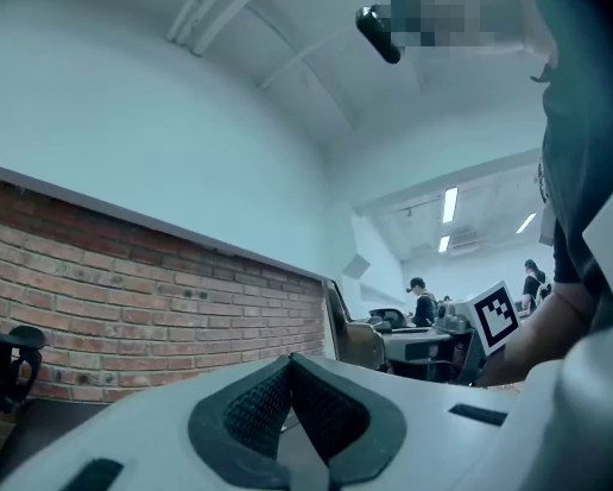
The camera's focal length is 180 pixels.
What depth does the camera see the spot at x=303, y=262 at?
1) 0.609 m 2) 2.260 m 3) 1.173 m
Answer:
3
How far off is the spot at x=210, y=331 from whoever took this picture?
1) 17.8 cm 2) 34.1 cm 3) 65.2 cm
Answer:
3
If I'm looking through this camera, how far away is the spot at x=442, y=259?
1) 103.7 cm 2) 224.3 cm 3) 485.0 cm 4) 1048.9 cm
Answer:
3
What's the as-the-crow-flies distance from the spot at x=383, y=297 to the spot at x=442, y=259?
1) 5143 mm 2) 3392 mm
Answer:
2
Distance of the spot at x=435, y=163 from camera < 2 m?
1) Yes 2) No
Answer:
1
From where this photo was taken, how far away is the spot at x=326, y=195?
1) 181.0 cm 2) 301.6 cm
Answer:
1
